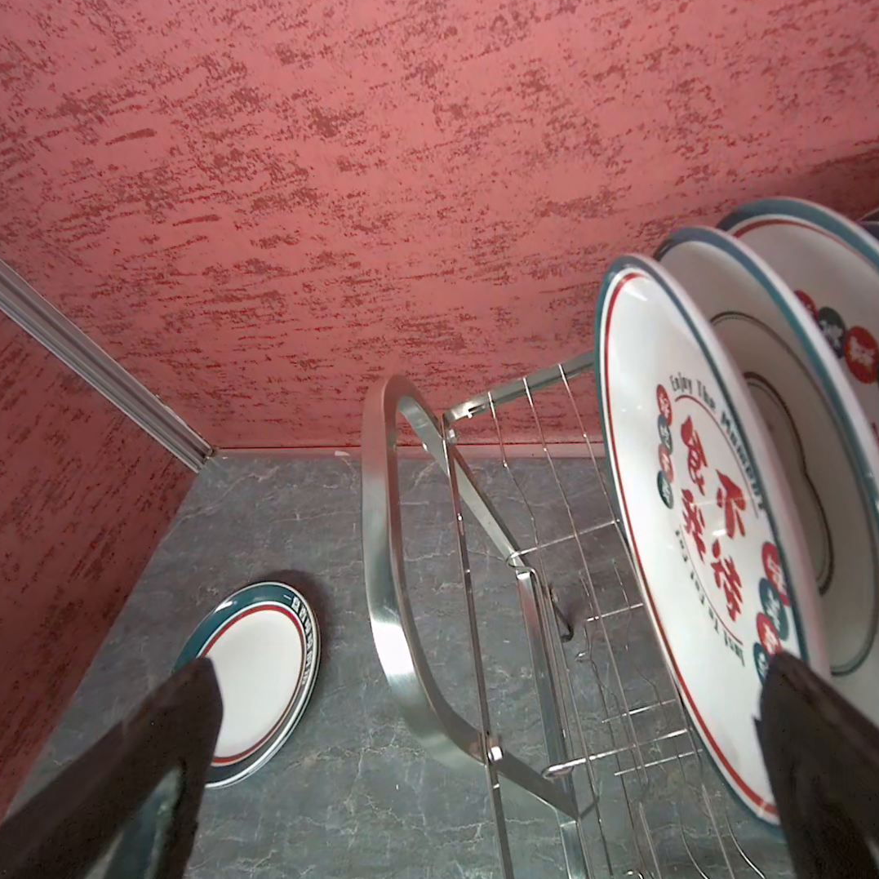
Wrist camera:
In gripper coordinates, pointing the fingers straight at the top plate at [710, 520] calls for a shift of 9.1 cm right and 5.6 cm down.
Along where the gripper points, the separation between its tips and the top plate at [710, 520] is 11.2 cm.
